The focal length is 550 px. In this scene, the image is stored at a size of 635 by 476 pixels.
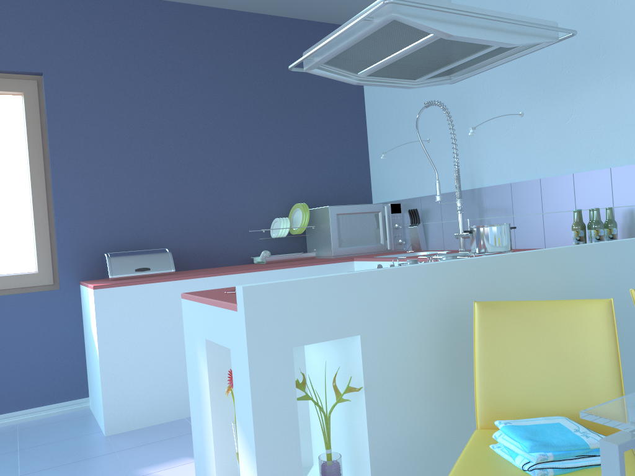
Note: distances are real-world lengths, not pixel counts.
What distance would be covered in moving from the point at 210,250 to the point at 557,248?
2.28m

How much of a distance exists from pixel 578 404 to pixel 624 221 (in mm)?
1469

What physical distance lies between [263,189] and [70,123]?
50.5 inches

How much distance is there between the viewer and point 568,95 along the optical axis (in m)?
2.75

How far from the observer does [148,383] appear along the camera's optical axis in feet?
9.31

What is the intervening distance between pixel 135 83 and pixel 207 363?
91.8 inches

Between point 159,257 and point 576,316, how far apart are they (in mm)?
2388

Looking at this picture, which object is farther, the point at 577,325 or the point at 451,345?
the point at 451,345

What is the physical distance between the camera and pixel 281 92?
3.93 meters

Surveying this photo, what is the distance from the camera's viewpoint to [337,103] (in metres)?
4.16

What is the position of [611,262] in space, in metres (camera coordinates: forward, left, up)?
(2.15, -1.15, -0.10)

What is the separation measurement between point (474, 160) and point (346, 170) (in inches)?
43.9

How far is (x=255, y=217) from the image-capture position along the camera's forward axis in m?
3.80

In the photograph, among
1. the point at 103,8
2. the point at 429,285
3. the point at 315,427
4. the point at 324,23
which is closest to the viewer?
the point at 429,285

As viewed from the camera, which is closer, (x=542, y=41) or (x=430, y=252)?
(x=542, y=41)

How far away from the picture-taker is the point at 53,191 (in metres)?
3.19

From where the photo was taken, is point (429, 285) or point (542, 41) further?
point (542, 41)

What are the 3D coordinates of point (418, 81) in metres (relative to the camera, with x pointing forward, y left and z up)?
(2.44, -0.45, 0.70)

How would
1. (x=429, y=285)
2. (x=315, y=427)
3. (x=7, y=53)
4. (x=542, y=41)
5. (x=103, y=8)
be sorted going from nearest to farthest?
1. (x=429, y=285)
2. (x=315, y=427)
3. (x=542, y=41)
4. (x=7, y=53)
5. (x=103, y=8)

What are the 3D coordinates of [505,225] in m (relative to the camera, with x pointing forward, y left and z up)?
(2.08, -0.71, 0.05)

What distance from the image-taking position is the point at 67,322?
3.21 meters

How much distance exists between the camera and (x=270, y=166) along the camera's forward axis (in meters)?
3.87

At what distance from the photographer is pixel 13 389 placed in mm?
3064
